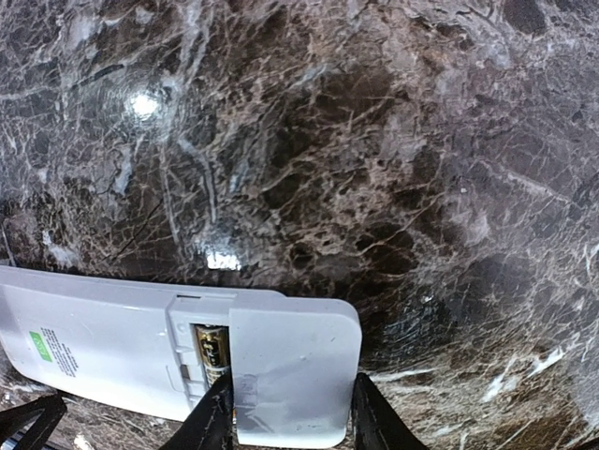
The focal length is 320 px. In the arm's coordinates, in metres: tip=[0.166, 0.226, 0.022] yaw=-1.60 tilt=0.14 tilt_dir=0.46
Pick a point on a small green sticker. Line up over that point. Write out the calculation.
Small green sticker: pixel (38, 341)
Spot straight below the gripper: (291, 388)
Gap right in the picture ≈ -0.099 m
Gap up in the picture ≈ 0.007 m
Picture right, in the arm's axes = (cos(yaw), sin(yaw)) = (cos(-1.60), sin(-1.60)) = (-0.029, -1.000)
Picture up, in the arm's axes = (-sin(yaw), cos(yaw)) = (1.000, -0.029)
Move = gap right × picture right + gap up × picture up = -0.099 × (-0.029, -1.000) + 0.007 × (1.000, -0.029) = (0.010, 0.099) m
New position = tip + move = (0.166, 0.226) + (0.010, 0.099) = (0.176, 0.325) m
Distance to move = √(0.010² + 0.099²) = 0.100 m
Lined up before the move (within 0.02 m)? 0.100 ≥ 0.02, so no
